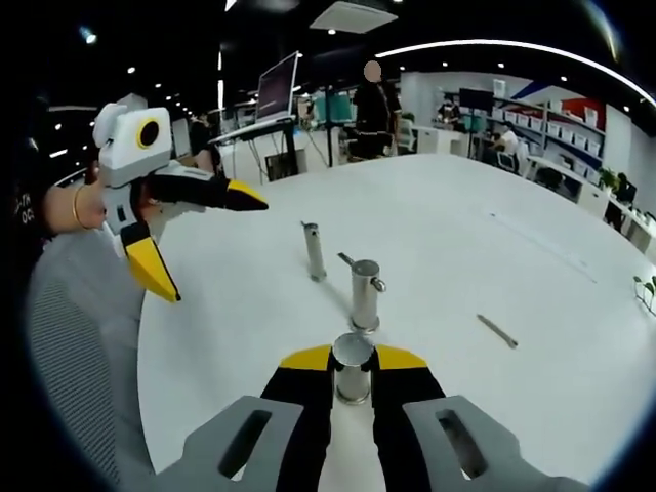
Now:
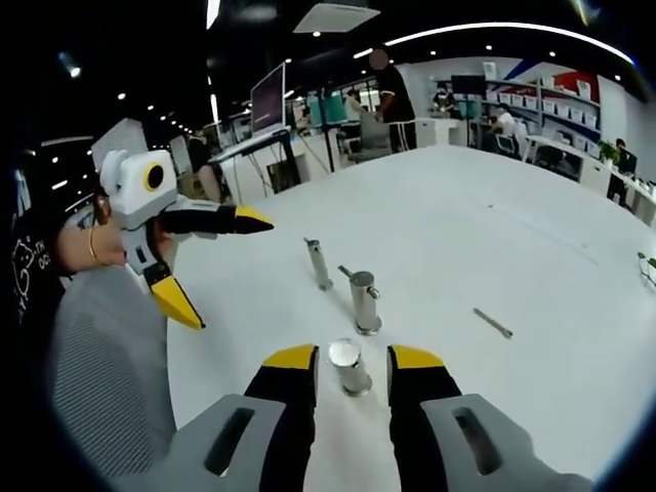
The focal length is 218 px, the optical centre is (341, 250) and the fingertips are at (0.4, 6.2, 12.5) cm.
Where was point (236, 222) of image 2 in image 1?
[228, 197]
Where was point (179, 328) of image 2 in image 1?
[155, 301]
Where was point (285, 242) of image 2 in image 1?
[279, 226]
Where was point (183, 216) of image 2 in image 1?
[174, 182]
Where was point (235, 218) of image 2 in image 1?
[227, 191]
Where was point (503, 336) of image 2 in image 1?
[508, 346]
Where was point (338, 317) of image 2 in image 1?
[332, 311]
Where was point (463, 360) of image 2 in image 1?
[466, 368]
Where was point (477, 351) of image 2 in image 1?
[480, 359]
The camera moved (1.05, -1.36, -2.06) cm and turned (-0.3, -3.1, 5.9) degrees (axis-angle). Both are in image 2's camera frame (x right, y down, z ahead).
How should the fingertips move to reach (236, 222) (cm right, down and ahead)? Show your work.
Match in image 1: (228, 197)
Lens distortion: too large to triangulate
Depth by eye ≈ 21.9 cm
Right of the camera ≈ -11.7 cm
Down from the camera ≈ -3.0 cm
Offset = (right, down, depth) - fingertips = (-11.7, -3.0, 21.9) - (0.4, 6.2, 12.5) = (-12.1, -9.2, 9.4) cm
Between the fingers? no
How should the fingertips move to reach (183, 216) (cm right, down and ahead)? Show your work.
Match in image 1: (174, 182)
Lens distortion: too large to triangulate
Depth by eye ≈ 19.1 cm
Right of the camera ≈ -17.3 cm
Down from the camera ≈ -3.7 cm
Offset = (right, down, depth) - fingertips = (-17.3, -3.7, 19.1) - (0.4, 6.2, 12.5) = (-17.7, -9.9, 6.6) cm
Between the fingers? no
